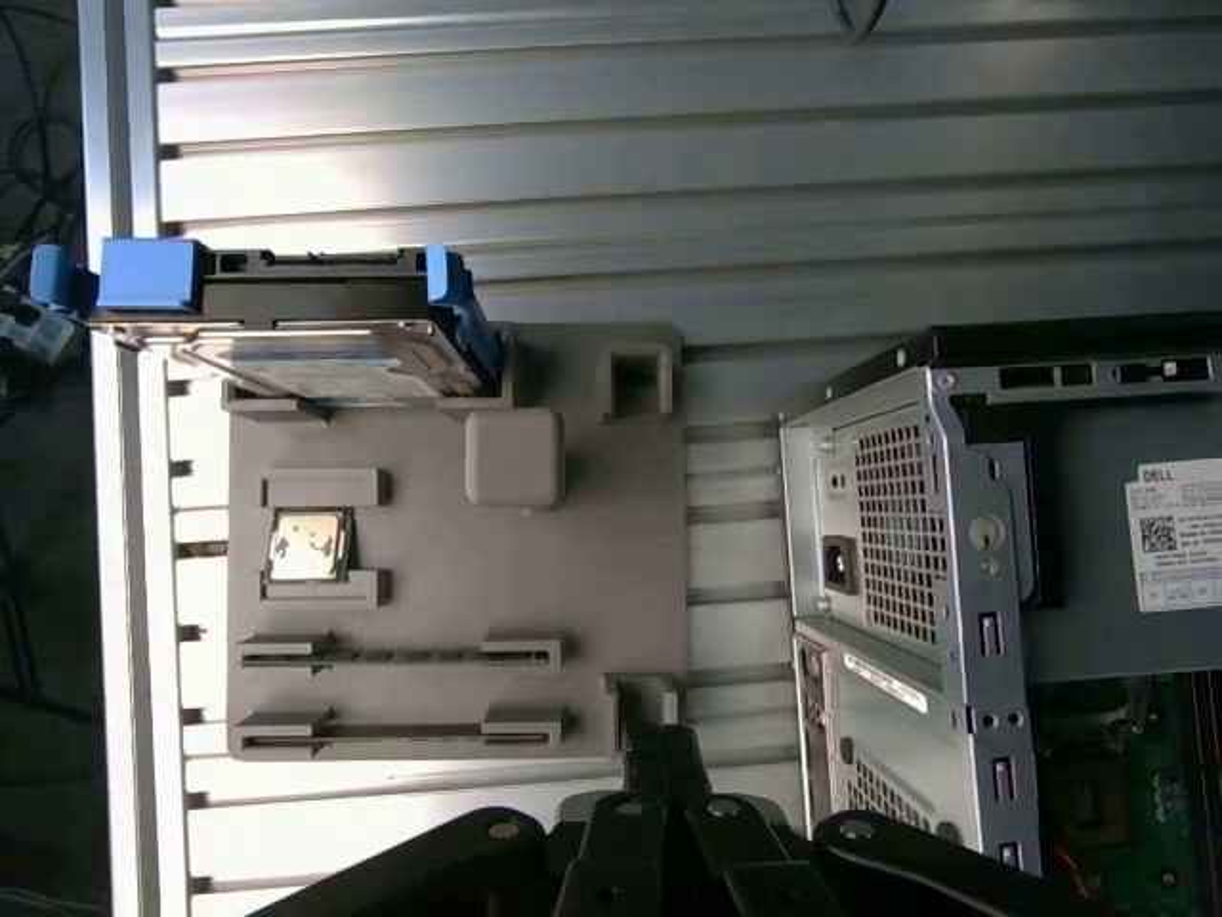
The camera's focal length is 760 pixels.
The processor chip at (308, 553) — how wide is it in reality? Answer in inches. 1.4
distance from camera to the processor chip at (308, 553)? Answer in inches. 13.6
